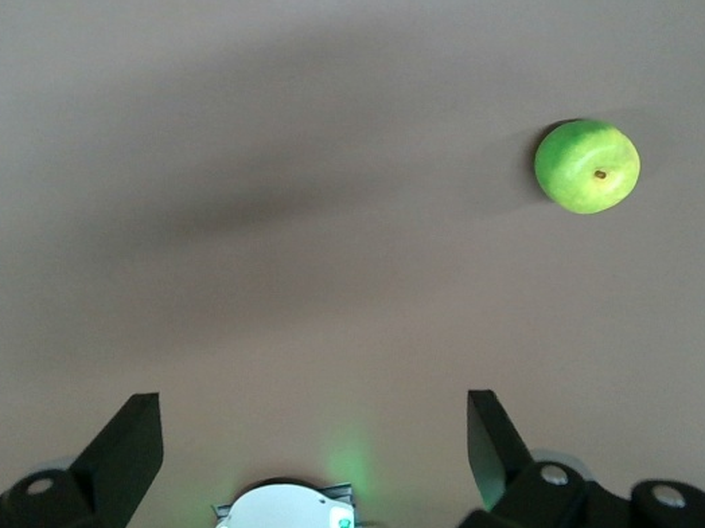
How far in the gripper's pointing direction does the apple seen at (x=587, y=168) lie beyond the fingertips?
27 cm.
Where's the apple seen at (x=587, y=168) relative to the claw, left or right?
Right.
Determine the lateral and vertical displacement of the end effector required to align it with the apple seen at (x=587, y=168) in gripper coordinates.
Right: 21 cm, up: 6 cm.
